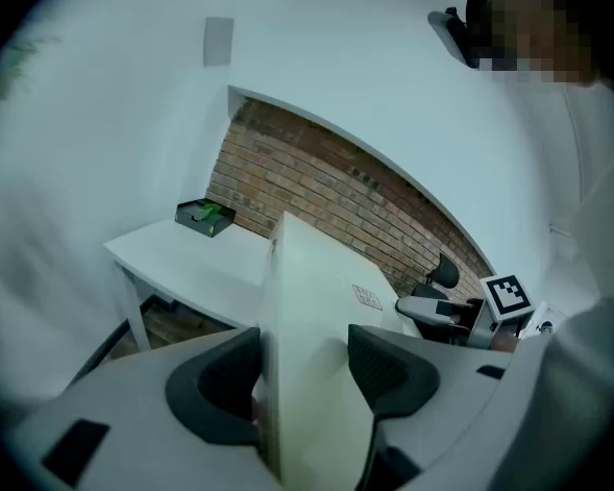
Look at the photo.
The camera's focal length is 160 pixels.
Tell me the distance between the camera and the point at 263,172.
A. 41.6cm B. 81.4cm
B
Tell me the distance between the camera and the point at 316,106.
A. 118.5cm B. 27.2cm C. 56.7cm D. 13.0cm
C
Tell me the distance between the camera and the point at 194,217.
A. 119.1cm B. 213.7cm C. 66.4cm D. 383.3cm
C
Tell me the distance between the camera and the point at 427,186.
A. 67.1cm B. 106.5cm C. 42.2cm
A
